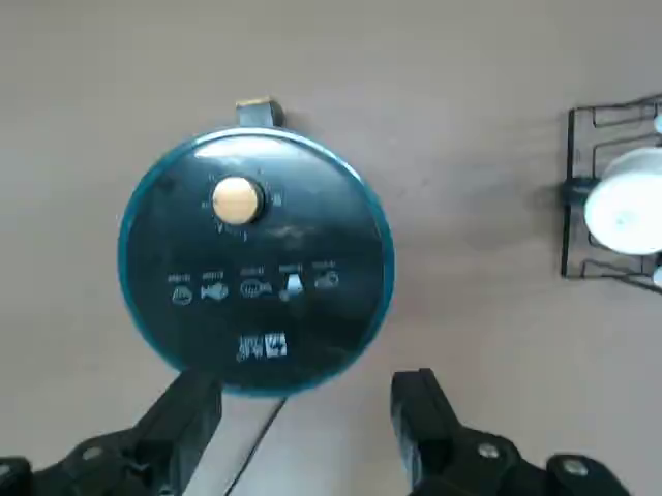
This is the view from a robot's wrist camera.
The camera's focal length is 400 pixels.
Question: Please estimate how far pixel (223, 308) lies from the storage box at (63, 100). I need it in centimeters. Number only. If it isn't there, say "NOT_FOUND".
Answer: NOT_FOUND

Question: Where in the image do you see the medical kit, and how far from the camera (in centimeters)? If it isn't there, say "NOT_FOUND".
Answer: NOT_FOUND

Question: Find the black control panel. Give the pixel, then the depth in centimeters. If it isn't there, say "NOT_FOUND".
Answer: (259, 280), 30.0 cm

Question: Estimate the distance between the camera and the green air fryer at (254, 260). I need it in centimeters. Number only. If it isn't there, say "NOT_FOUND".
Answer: 29.7

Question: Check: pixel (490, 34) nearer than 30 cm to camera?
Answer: no

